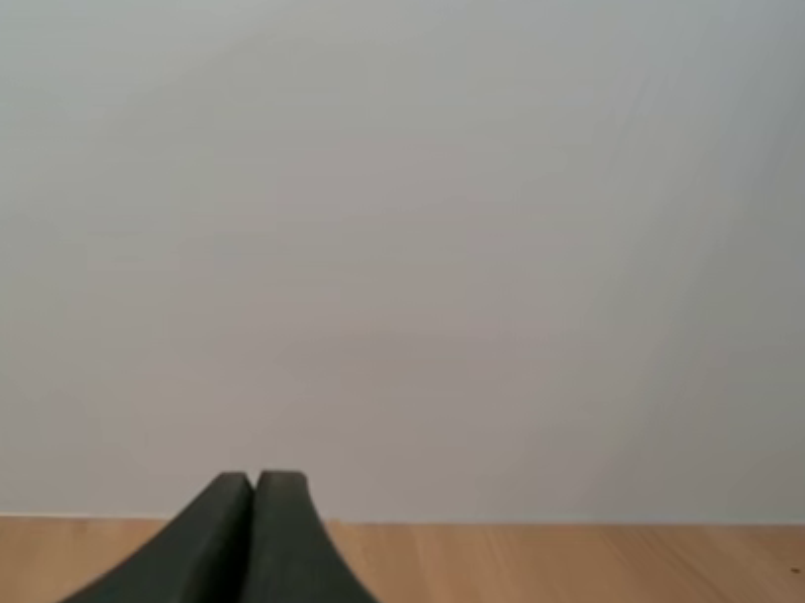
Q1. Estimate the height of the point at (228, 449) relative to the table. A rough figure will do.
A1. Its height is 5 centimeters.

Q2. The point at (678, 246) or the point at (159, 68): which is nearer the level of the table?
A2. The point at (678, 246) is lower.

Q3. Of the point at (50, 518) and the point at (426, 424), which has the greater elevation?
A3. The point at (426, 424) is higher.

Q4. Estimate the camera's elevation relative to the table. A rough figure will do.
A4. The camera is at 27 centimeters.

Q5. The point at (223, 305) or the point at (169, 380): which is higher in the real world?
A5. The point at (223, 305) is higher.

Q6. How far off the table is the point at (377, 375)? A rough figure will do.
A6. Its height is 10 centimeters.

